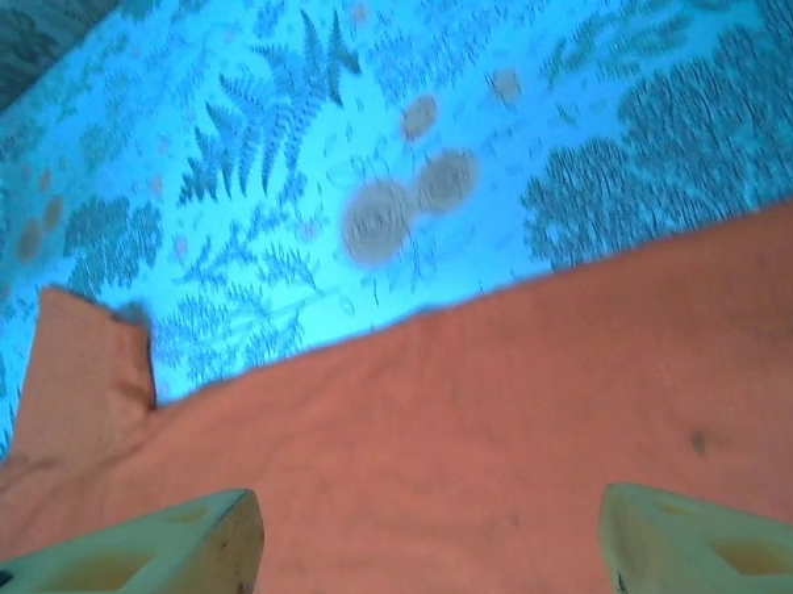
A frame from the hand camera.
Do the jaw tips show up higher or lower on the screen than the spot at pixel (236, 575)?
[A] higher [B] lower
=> A
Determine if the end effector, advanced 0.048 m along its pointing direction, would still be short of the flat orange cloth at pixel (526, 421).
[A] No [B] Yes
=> B
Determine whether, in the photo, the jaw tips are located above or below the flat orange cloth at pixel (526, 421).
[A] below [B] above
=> A
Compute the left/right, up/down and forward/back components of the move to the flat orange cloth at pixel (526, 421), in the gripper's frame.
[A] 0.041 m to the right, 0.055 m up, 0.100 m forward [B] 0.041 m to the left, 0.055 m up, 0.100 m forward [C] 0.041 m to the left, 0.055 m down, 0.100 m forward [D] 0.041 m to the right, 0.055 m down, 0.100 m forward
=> D
